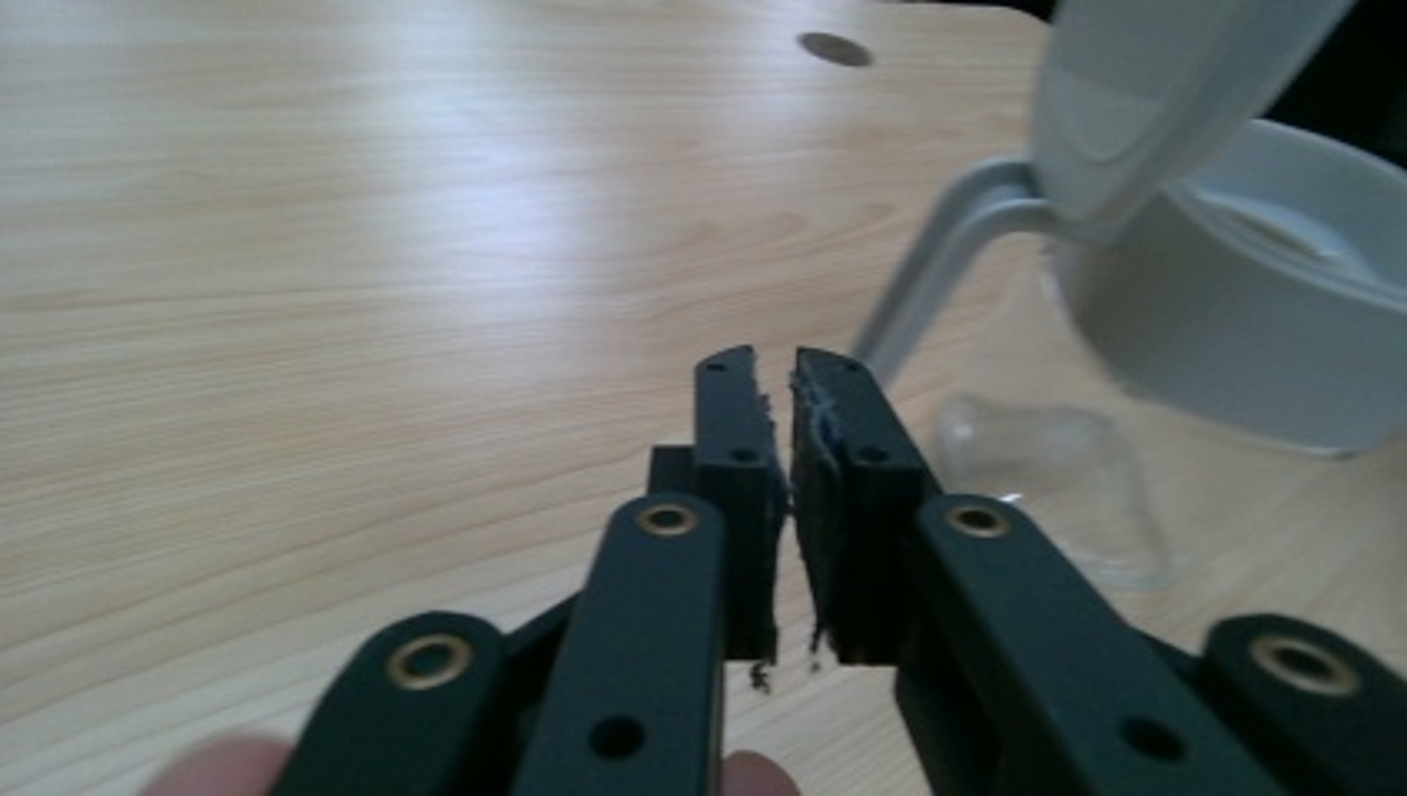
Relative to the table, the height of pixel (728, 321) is 0.0 centimetres.
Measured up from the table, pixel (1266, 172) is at 9.2 centimetres.
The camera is 15.6 centimetres above the table.
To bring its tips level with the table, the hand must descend 7.7 centimetres.
